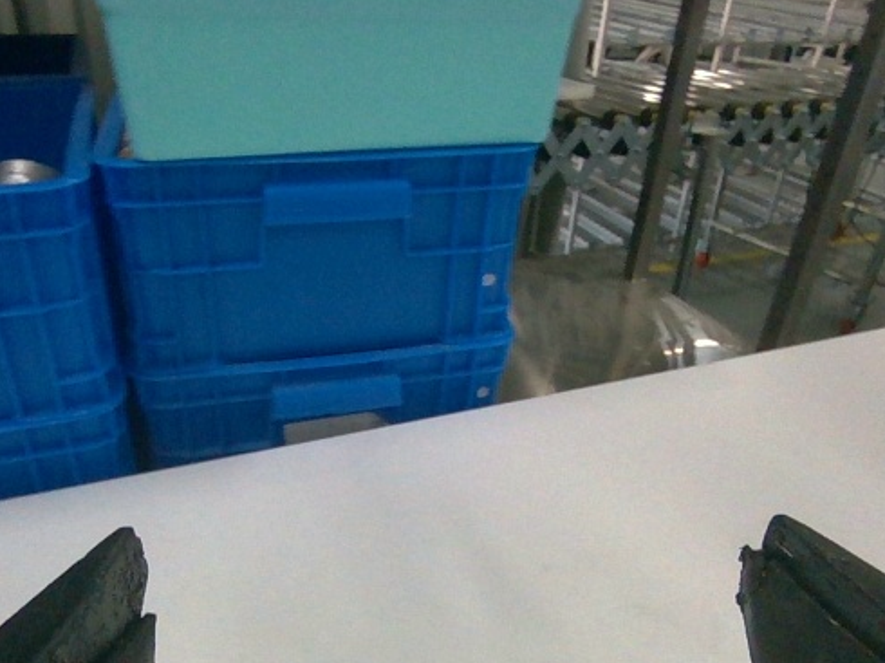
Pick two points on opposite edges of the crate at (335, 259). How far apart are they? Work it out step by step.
Actual span: about 30.0 cm
Edges: (117, 236), (506, 278)
Span in the image = sqrt((506 - 117)^2 + (278 - 236)^2) = 391 px
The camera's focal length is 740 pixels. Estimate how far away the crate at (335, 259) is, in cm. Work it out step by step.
Depth = focal length * actual span / span in the image = 740 * 30.0 / 391 = 56.8 cm
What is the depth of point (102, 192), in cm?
49.2
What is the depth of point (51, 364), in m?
0.479
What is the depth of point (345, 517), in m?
0.492
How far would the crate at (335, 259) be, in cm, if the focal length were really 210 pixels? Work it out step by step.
Depth = focal length * actual span / span in the image = 210 * 30.0 / 391 = 16.1 cm
